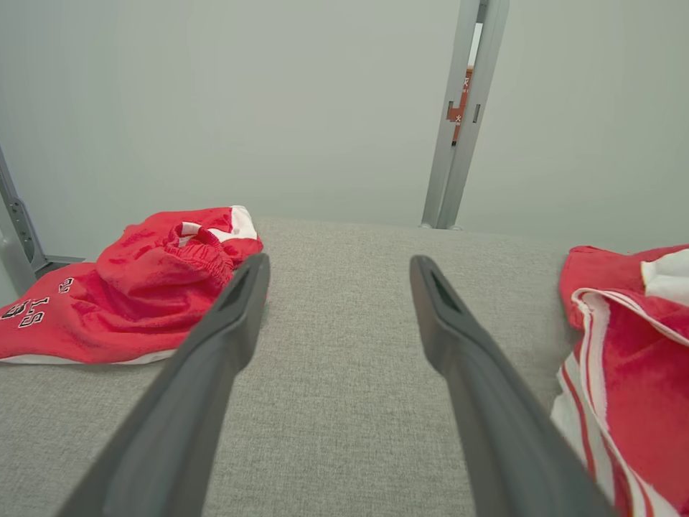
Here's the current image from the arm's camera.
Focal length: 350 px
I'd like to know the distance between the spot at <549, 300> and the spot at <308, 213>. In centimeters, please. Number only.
54.5
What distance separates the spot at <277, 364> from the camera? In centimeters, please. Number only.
25.5
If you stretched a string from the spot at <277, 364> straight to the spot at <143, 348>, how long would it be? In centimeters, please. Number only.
9.3
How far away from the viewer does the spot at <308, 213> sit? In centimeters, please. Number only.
78.7
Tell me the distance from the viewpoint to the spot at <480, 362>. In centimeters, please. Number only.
7.3
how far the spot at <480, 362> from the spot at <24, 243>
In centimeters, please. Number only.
107.1
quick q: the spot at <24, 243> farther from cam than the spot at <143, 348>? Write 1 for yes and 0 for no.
1
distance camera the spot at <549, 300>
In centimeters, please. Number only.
33.9
